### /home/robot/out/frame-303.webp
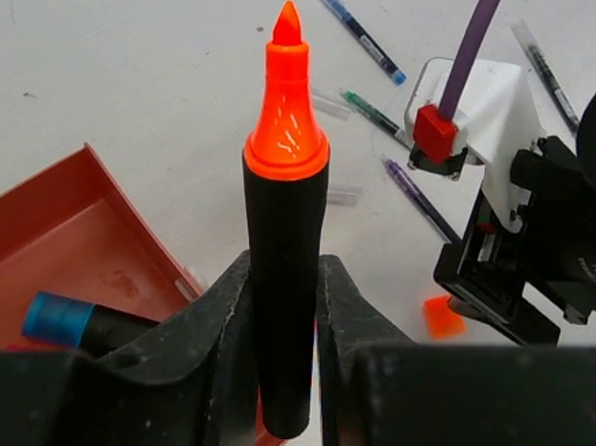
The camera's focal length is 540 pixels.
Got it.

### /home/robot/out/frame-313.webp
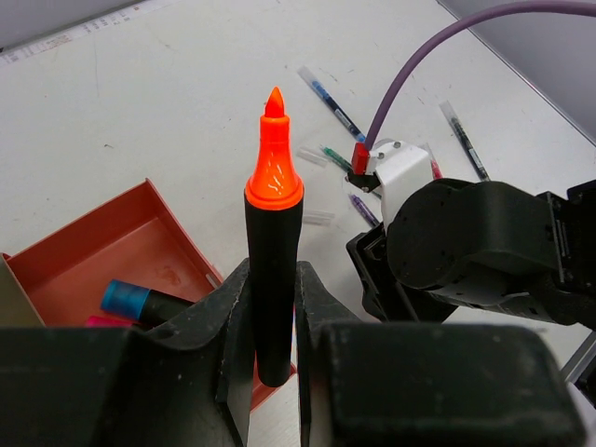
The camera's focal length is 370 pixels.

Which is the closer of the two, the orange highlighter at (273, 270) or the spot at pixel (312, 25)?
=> Of the spot at pixel (312, 25) and the orange highlighter at (273, 270), the one nearer the lens is the orange highlighter at (273, 270).
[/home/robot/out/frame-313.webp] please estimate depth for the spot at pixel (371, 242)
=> The spot at pixel (371, 242) has a depth from the camera of 293 millimetres.
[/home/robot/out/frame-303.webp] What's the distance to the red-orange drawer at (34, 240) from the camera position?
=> From the look of it, the red-orange drawer at (34, 240) is 326 millimetres from the camera.
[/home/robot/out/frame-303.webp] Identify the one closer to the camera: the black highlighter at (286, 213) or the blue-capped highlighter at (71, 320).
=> For the black highlighter at (286, 213) versus the blue-capped highlighter at (71, 320), closer to the camera is the black highlighter.
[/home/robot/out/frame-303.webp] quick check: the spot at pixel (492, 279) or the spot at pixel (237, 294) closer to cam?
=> When the spot at pixel (492, 279) and the spot at pixel (237, 294) are compared by distance to the camera, the closer is the spot at pixel (237, 294).
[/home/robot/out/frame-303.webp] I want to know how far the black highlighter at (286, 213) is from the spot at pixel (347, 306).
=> The distance from the black highlighter at (286, 213) to the spot at pixel (347, 306) is 21 millimetres.
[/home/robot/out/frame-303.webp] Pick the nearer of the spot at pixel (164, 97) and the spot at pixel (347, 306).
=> The nearer to the camera, of the spot at pixel (164, 97) and the spot at pixel (347, 306), is the spot at pixel (347, 306).
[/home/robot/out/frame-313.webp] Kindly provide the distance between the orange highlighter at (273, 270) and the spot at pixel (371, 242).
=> The spot at pixel (371, 242) lies at a distance from the orange highlighter at (273, 270) of about 193 millimetres.
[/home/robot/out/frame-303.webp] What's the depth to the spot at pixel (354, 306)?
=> The range from the camera to the spot at pixel (354, 306) is 102 millimetres.
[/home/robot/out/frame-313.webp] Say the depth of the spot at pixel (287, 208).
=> The camera depth at the spot at pixel (287, 208) is 100 millimetres.
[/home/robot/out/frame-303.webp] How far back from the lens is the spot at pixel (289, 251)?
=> The depth of the spot at pixel (289, 251) is 111 millimetres.
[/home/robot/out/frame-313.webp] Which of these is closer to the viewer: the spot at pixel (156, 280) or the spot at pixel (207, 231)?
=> Of the spot at pixel (156, 280) and the spot at pixel (207, 231), the shallower in depth is the spot at pixel (156, 280).
